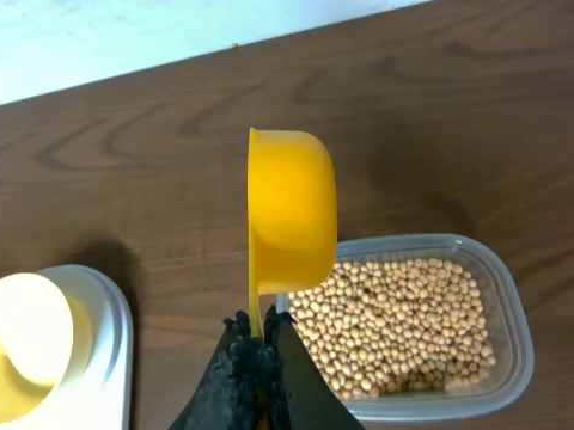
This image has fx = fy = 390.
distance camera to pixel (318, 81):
17.4 inches
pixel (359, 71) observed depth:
17.3 inches
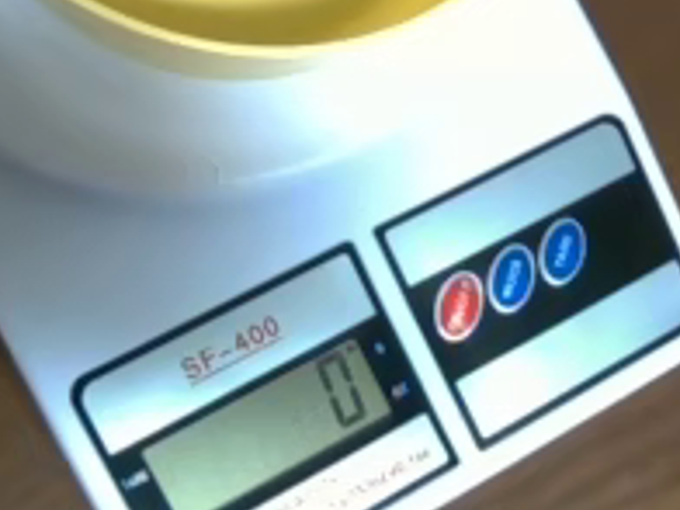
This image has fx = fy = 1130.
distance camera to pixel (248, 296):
9.4 inches
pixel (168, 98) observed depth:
8.9 inches
